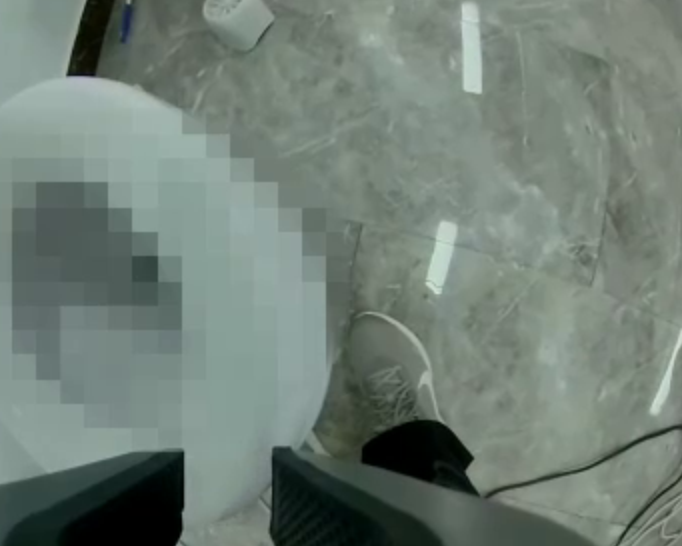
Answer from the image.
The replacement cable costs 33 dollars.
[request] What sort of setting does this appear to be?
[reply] Indoors, above a shiny tiled floor
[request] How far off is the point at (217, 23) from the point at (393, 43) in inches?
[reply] 12.3 inches
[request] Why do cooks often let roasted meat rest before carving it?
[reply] Resting helps the meat hold on to its juices when it is cut.
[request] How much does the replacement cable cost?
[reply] The replacement cable costs 33 dollars.
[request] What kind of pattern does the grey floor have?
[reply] The floor has a cloudy, marble-like pattern with pale streaks.
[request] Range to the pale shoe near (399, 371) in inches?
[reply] 19.4 inches
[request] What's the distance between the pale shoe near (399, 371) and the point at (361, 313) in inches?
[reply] 4.4 inches
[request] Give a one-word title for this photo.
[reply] Overhead
